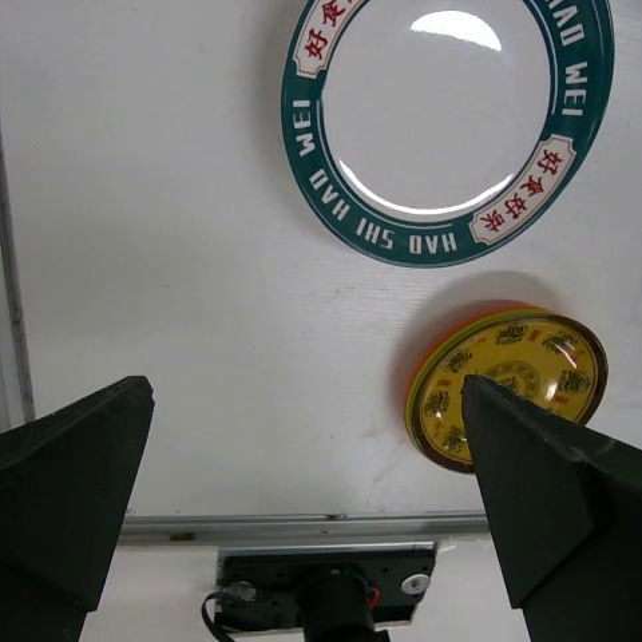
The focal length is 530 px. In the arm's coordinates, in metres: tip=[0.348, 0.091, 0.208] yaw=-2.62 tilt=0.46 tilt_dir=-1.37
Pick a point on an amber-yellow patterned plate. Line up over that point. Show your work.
Amber-yellow patterned plate: at (538, 353)
Going straight down, the gripper lands at: (266, 219)
Offset right in the picture ~ 0.194 m
Offset up in the picture ~ -0.107 m
Picture right, in the arm's axes = (cos(yaw), sin(yaw)) = (cos(-2.62), sin(-2.62)) = (-0.867, -0.498)
Picture up, in the arm's axes = (-sin(yaw), cos(yaw)) = (0.498, -0.867)
Move = offset right * picture right + offset up * picture up = 0.194 * (-0.867, -0.498) + (-0.107) * (0.498, -0.867) = (-0.221, -0.004) m
Goal = tip + move = (0.348, 0.091) + (-0.221, -0.004) = (0.127, 0.087) m
Length of the move = sqrt((-0.221)**2 + (-0.004)**2) = 0.221 m
Already lined up (within 0.02 m)? 0.221 >= 0.02, so no
